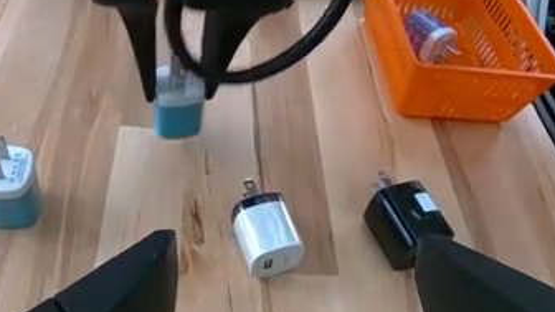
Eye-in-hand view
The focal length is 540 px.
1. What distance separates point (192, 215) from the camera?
Somewhere near 30.6 cm.
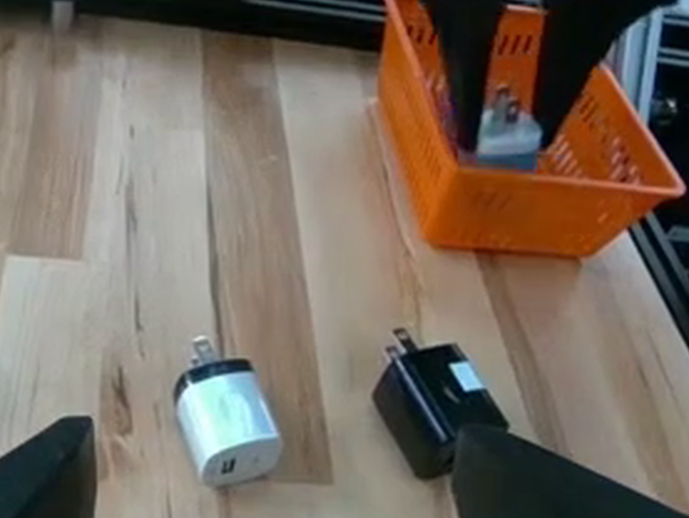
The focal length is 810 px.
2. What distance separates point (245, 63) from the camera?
Somewhere near 47.6 cm.
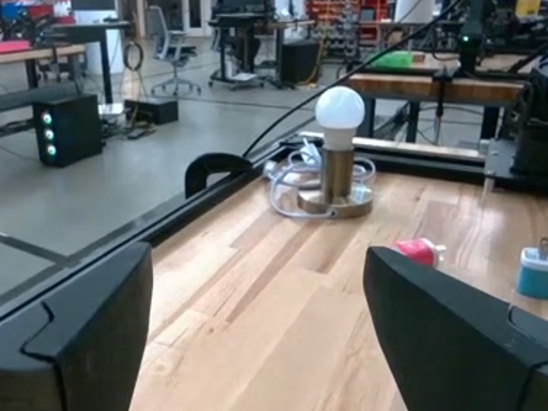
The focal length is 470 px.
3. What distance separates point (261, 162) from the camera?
Somewhere near 73.3 cm.
